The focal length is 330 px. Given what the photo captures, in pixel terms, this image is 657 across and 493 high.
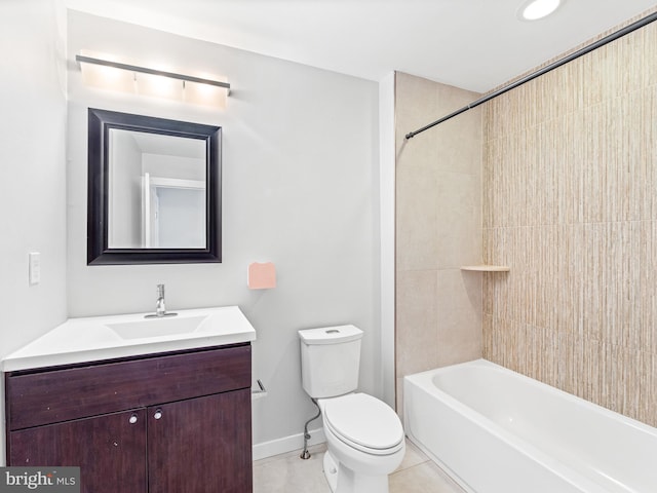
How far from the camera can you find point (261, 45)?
1.91 meters

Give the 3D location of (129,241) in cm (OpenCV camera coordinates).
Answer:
(-102, -2, 170)

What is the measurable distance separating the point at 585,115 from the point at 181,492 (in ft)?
8.89

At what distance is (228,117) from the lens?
6.23ft

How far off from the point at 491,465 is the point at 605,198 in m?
1.50

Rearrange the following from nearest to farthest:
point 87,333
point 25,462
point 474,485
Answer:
point 25,462, point 87,333, point 474,485

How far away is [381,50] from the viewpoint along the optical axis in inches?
78.0

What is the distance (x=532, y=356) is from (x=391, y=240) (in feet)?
3.92

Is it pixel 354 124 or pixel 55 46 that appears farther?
pixel 354 124

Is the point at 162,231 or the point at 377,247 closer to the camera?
the point at 162,231

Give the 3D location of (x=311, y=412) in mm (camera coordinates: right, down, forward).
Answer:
(-108, 1054, 2104)

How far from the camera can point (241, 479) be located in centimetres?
139

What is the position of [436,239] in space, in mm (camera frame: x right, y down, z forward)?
(764, -47, 2334)

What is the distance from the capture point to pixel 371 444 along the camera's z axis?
1.40 meters

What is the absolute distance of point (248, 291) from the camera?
194 centimetres

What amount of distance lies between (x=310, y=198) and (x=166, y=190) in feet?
2.68

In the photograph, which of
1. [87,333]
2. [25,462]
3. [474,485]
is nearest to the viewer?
[25,462]

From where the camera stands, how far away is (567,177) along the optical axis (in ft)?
6.43

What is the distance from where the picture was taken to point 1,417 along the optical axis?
105cm

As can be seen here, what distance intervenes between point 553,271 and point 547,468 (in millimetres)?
1142

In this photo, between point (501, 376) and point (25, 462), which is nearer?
point (25, 462)

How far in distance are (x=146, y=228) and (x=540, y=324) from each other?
2420mm

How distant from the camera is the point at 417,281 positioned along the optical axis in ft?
7.40
